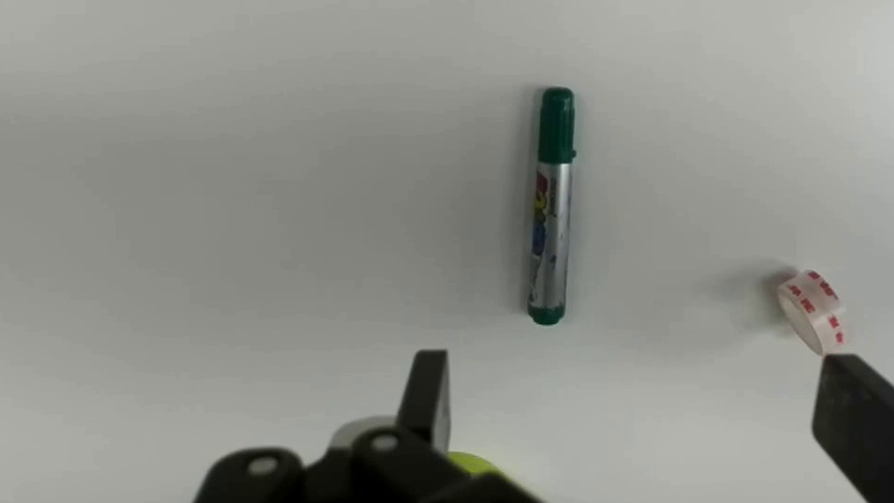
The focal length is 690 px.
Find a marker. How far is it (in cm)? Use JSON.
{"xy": [556, 122], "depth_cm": 31.9}
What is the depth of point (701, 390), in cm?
40.7
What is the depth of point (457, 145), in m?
0.33
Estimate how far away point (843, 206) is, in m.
0.37
